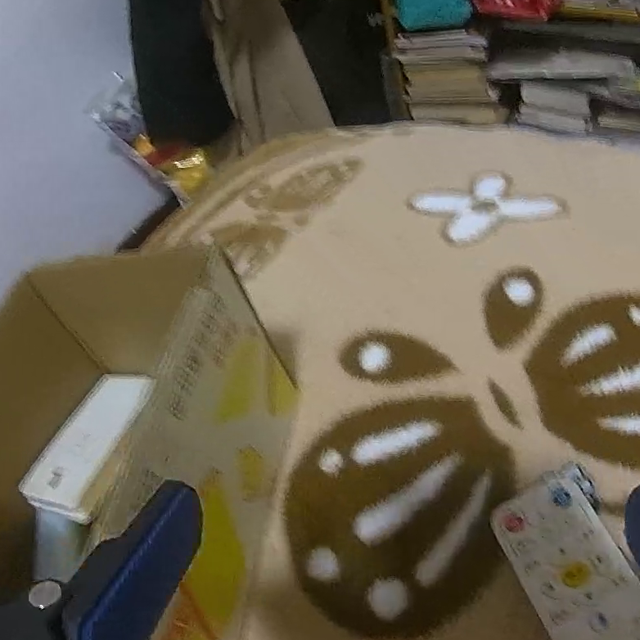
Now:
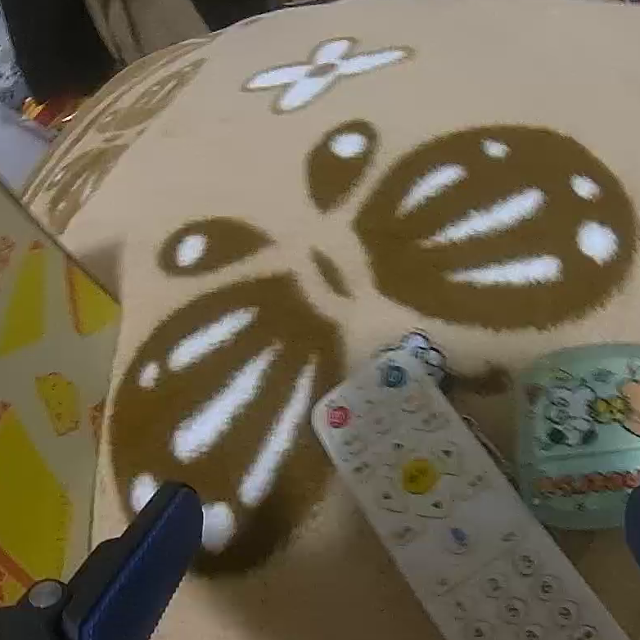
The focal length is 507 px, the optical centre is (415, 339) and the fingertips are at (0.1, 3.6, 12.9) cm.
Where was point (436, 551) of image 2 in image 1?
[582, 629]
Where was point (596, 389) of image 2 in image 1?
out of view
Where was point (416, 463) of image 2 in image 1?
[574, 564]
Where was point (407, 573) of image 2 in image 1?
out of view
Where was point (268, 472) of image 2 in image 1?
[444, 560]
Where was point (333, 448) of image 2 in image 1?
[508, 547]
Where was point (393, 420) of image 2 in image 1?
[559, 531]
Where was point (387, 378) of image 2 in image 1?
[556, 499]
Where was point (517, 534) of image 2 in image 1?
out of view
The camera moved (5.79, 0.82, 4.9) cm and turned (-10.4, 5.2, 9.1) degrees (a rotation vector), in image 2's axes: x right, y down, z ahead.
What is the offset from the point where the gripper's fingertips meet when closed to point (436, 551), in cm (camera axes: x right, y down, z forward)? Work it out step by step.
Match in image 1: (582, 629)
Lens distortion: too large to triangulate
Estimated depth: about 14.0 cm
Right of the camera: about 0.6 cm
Down from the camera: about 6.2 cm
From the fingertips = (right, down, depth) - fingertips = (0.6, 6.2, 14.0) - (0.1, 3.6, 12.9) = (0.5, 2.6, 1.1) cm
If I closed now, would that point be between the fingertips? no
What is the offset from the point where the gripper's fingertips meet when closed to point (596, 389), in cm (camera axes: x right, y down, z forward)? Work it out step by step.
Match in image 1: out of view, so can't triangulate
Estimated depth: about 14.2 cm
Right of the camera: about 5.3 cm
Down from the camera: about 1.5 cm
From the fingertips = (right, down, depth) - fingertips = (5.3, 1.5, 14.2) - (0.1, 3.6, 12.9) = (5.2, -2.1, 1.3) cm
If I closed now, would that point be between the fingertips? no
